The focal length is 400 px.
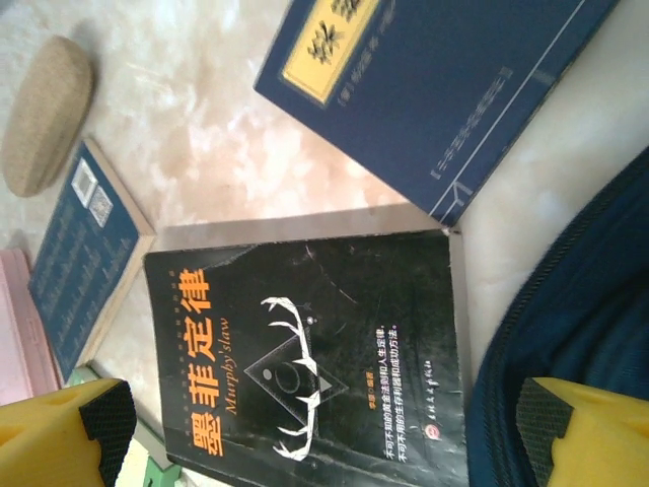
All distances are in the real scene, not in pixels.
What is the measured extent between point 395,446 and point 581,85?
0.550 feet

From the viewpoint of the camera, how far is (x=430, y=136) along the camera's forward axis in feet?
0.571

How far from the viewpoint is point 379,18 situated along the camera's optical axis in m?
0.183

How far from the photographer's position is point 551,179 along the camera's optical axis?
15.6 cm

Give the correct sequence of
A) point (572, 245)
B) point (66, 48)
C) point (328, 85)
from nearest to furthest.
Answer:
point (572, 245)
point (328, 85)
point (66, 48)

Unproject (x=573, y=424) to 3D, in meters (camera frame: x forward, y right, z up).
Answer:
(0.074, 0.047, -0.033)

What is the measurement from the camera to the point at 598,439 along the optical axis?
0.067 metres

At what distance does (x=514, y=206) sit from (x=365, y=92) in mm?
86

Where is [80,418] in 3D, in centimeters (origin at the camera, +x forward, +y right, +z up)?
(7.5, -4.7, -3.3)

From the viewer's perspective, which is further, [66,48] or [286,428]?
[66,48]

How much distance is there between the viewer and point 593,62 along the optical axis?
14.7 cm

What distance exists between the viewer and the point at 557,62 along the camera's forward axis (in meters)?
0.147

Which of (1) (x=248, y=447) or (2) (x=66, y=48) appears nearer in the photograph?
(1) (x=248, y=447)

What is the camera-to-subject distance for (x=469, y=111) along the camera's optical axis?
0.165 m

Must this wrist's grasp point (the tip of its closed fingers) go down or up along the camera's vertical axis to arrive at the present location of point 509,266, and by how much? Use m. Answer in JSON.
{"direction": "up", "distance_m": 0.028}

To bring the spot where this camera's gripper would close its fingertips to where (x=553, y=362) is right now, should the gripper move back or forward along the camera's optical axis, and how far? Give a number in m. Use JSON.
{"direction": "forward", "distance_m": 0.054}

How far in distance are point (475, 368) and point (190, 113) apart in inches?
9.36

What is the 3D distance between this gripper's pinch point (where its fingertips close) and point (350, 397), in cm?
10.6

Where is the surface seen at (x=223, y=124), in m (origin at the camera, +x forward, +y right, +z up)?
(0.256, -0.065, 0.080)

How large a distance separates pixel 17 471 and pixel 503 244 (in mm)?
165

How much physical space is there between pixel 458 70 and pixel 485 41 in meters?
0.014

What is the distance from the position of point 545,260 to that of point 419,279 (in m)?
0.048

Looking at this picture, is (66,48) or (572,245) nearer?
(572,245)

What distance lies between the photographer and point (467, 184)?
0.167 metres

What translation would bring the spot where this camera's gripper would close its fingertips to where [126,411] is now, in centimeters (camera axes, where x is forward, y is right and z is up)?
(-0.2, -4.6, -0.2)

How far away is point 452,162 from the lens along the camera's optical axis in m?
0.170

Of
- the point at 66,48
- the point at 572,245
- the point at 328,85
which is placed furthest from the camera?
the point at 66,48
